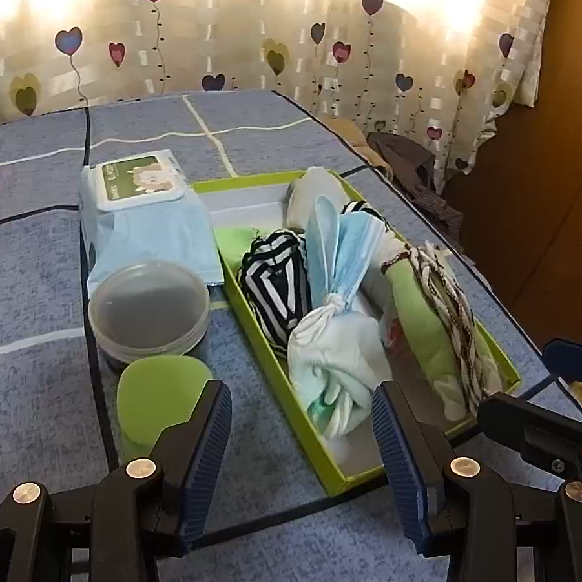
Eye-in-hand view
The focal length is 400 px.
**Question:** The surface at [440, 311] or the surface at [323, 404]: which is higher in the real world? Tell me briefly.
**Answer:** It's the surface at [440, 311].

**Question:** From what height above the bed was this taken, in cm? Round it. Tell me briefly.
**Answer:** The camera is at 22 cm.

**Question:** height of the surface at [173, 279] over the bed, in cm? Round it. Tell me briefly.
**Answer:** Its height is 6 cm.

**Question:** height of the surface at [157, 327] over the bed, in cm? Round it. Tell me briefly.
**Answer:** It's 5 cm up.

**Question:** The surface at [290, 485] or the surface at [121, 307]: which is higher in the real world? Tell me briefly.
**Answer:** It's the surface at [121, 307].

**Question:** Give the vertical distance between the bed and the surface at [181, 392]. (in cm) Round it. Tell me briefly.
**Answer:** Its height is 6 cm.

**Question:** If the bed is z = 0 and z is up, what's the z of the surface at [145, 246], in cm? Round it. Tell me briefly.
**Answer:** It's 5 cm up.

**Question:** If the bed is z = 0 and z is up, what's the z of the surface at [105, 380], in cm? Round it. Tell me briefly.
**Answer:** Its height is 0 cm.

